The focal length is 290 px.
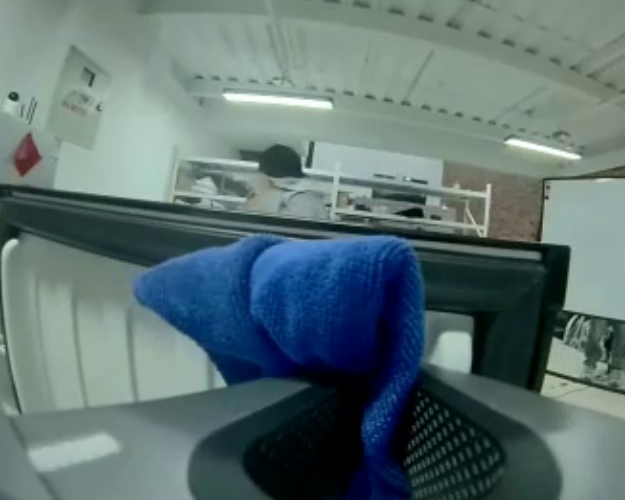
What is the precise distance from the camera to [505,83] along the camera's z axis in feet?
6.80

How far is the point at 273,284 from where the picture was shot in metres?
0.09

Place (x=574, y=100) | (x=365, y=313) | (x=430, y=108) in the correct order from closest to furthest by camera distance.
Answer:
(x=365, y=313)
(x=574, y=100)
(x=430, y=108)

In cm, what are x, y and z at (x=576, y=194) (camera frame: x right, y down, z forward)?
(165.3, -33.0, 133.0)

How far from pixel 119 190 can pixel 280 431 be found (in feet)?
10.13

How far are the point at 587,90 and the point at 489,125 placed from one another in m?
1.45

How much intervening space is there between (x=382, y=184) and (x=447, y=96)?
1257 mm

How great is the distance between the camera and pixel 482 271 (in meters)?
0.10

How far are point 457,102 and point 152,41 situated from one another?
10.625 feet

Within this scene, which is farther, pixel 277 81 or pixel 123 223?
pixel 277 81

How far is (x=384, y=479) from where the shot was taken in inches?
3.55

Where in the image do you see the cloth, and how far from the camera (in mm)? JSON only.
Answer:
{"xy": [296, 301], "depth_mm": 87}

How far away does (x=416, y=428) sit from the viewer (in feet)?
0.29

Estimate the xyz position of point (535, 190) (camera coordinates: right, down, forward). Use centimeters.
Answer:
(304.1, -78.8, 315.5)

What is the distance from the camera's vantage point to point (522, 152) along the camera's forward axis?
307.9 cm

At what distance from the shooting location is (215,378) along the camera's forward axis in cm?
15.0

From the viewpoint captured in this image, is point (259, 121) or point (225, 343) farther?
point (259, 121)

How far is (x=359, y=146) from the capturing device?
348.7 centimetres
